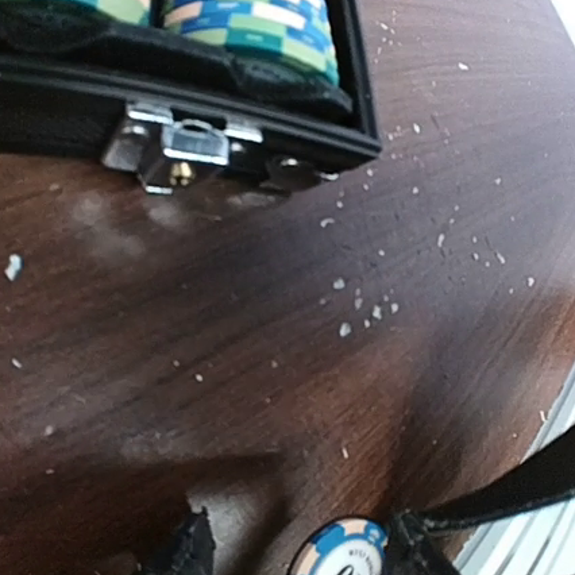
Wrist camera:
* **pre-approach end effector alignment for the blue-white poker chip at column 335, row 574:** right: 1.0 cm; down: 3.3 cm
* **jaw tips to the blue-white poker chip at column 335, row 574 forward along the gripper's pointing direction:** 0.9 cm
